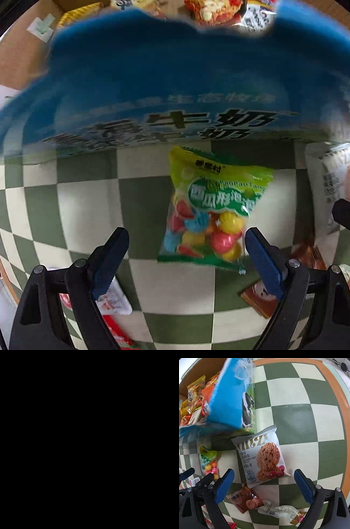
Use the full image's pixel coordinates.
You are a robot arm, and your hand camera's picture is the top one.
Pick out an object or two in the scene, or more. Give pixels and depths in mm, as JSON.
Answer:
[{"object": "white sachet", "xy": [112, 299], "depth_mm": 132}, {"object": "checkered table", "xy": [82, 204], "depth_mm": 135}]

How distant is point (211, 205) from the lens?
0.112m

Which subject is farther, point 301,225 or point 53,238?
point 53,238

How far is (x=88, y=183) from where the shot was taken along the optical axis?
134 millimetres

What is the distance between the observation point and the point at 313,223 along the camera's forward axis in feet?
0.379

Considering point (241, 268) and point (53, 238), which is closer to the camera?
point (241, 268)

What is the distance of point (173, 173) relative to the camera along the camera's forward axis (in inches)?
4.75

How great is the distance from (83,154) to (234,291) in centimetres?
19.1

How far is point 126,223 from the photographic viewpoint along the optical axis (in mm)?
131

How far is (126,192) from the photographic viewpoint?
0.130 metres

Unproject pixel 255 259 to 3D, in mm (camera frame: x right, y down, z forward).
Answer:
(50, 53, 85)

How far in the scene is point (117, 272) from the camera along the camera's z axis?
132mm

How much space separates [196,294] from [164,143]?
139 millimetres

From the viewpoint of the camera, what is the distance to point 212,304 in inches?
4.86

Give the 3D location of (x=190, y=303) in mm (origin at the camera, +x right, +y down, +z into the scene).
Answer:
(13, 125, 126)

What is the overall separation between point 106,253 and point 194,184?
73 mm

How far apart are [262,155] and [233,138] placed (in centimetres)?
2.9
